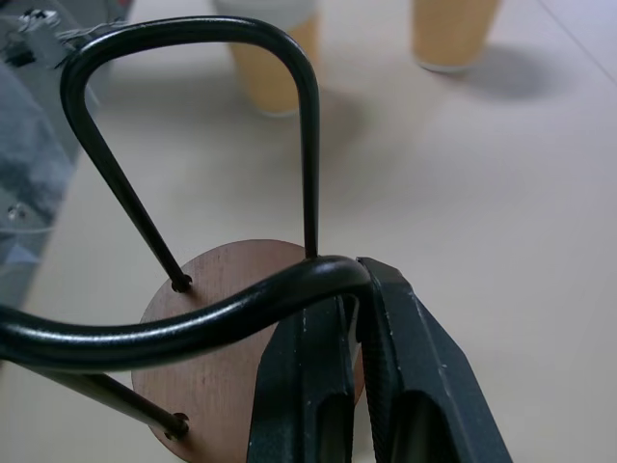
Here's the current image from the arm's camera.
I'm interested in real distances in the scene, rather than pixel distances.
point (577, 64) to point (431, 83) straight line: 0.116 m
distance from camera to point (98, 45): 0.075 m
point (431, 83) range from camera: 0.296 m
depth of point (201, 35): 0.073 m
